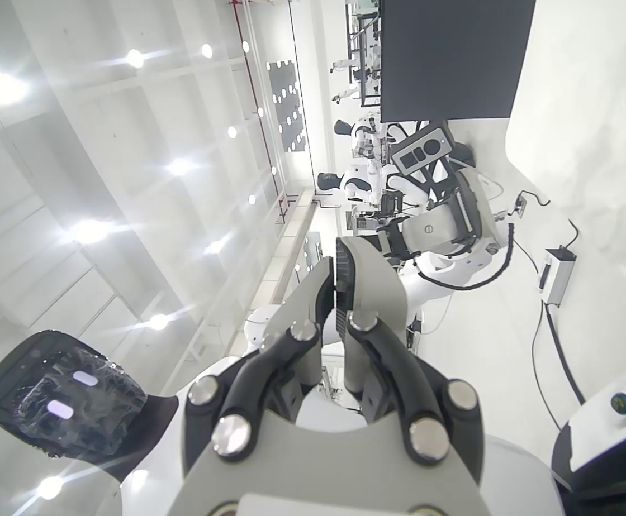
How far off is the spot at (x=466, y=75) from whoever took this picture, in meters? 1.34
How far into the scene is the spot at (x=155, y=171), counting from the camera, in meters? 4.18
Does the spot at (x=319, y=283) fall at a range of less than 0.2 metres from the camera? Reply YES or NO. YES.
Camera-to-spot at (x=352, y=325) range, in meters? 0.09
